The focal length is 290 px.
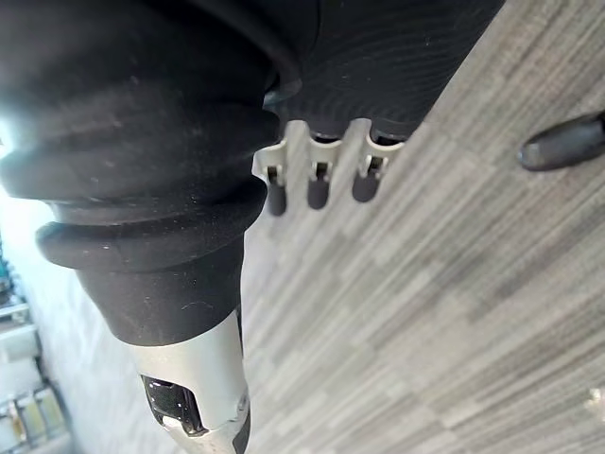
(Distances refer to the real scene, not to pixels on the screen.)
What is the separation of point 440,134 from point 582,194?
22.7 centimetres

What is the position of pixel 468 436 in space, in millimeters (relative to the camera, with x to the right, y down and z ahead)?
(357, 403, 576)

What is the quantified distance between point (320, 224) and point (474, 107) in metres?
0.385

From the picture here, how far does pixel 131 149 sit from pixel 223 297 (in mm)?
39

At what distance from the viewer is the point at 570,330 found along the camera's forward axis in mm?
450

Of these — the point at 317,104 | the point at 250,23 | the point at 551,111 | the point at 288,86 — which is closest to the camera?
the point at 250,23

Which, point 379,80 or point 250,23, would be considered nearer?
point 250,23

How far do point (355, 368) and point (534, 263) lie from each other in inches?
18.09

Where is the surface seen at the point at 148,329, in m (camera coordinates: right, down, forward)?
(-0.032, 0.020, 0.064)

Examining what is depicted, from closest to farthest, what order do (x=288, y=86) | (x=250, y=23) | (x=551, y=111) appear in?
(x=250, y=23) < (x=288, y=86) < (x=551, y=111)

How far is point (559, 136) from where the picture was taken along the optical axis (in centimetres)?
41.4

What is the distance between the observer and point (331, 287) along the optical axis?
0.730 meters

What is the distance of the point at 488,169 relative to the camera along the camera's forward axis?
48.1 centimetres

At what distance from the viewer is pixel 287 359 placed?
0.879 metres

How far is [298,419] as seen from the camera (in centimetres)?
89.4

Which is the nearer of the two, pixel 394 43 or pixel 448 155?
pixel 394 43

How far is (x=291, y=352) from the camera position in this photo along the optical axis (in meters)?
0.864

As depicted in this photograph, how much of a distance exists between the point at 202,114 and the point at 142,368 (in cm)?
6.0

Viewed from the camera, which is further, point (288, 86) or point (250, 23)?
point (288, 86)

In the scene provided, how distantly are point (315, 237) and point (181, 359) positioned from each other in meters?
0.675

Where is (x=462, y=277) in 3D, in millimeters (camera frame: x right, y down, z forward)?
(319, 73, 537)

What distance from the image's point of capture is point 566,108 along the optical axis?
1.330 ft

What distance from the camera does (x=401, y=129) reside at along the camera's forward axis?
0.109 metres
